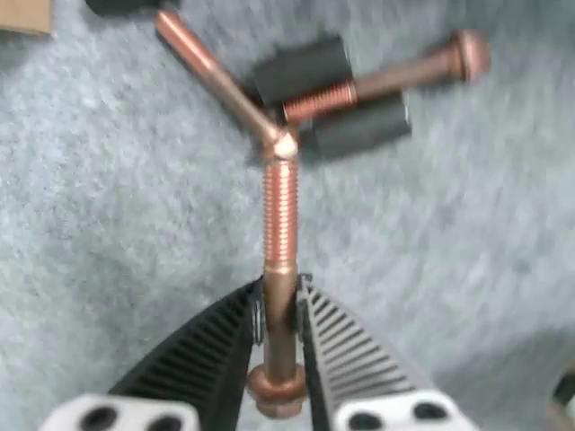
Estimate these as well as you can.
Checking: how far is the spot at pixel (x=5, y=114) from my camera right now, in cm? approx. 18.0 cm
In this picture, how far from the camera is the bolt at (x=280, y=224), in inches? approx. 4.8 in
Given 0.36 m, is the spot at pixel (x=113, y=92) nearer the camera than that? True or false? true
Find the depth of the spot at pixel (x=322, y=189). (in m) approx. 0.171 m
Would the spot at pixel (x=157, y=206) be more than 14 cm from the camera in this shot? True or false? true
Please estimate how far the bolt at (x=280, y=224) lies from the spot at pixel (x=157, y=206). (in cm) approx. 8.6 cm
